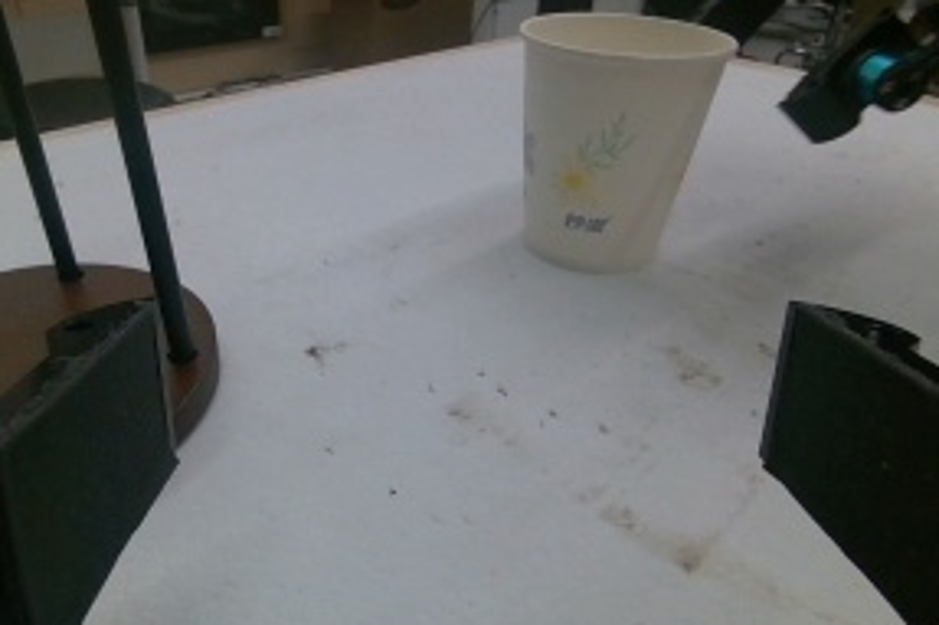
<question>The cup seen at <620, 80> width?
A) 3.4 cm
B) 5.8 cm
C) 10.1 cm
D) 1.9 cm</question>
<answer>B) 5.8 cm</answer>
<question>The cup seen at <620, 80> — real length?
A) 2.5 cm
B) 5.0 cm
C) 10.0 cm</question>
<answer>C) 10.0 cm</answer>
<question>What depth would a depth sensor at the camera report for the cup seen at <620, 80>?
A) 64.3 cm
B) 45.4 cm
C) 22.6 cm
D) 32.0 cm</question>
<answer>C) 22.6 cm</answer>
